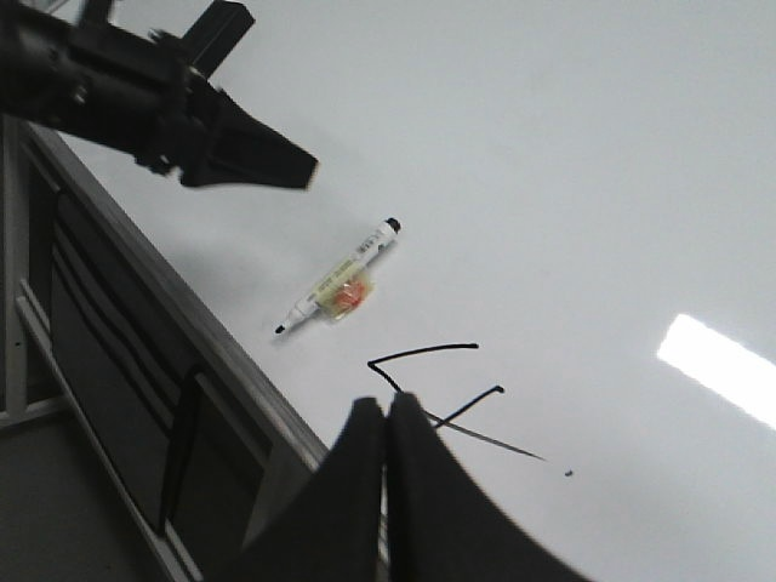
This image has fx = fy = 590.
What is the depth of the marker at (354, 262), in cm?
46.5
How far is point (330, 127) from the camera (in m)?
0.57
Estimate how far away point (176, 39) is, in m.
0.32
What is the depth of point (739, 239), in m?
0.40
